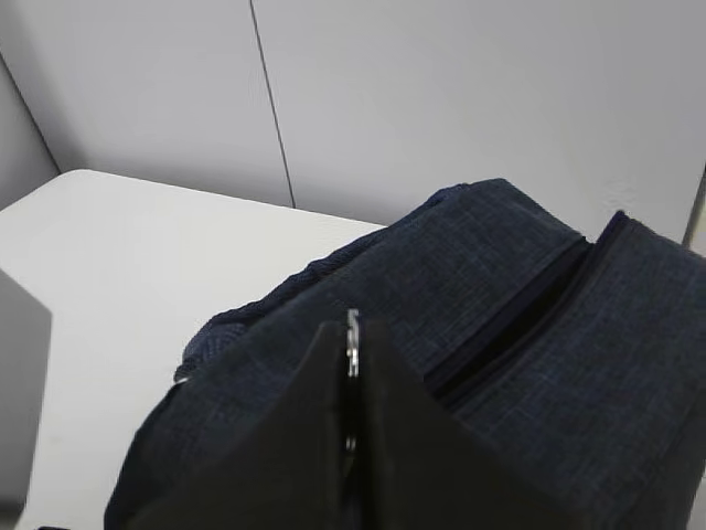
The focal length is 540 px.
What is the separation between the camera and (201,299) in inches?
19.88

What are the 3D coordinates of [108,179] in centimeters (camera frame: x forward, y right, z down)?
(72.5, -32.8, -8.7)

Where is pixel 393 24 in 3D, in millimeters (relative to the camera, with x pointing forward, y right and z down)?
(479, 33, -193)

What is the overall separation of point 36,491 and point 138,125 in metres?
0.485

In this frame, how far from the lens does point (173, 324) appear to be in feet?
1.583

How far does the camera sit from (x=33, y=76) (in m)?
0.757

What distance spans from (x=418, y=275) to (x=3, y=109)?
757 millimetres

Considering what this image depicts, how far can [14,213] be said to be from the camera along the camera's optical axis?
682mm

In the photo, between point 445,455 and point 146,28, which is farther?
point 146,28

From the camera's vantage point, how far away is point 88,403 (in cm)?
42.1

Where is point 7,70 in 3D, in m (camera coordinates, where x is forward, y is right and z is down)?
(0.749, -0.479, -0.240)

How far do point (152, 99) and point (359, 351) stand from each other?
65.7 cm

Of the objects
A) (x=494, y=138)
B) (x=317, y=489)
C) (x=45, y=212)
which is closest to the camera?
(x=317, y=489)

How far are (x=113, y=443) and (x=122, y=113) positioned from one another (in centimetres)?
47.5

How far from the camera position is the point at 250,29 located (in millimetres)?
548

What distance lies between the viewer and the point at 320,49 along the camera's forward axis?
527 mm

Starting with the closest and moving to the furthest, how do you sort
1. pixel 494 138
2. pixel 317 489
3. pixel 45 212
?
pixel 317 489
pixel 494 138
pixel 45 212

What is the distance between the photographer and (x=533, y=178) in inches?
19.85

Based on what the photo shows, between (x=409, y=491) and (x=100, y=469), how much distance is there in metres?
0.380

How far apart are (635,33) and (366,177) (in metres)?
0.290

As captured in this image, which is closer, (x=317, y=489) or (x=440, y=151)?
(x=317, y=489)

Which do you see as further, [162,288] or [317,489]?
[162,288]

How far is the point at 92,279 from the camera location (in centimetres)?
55.0
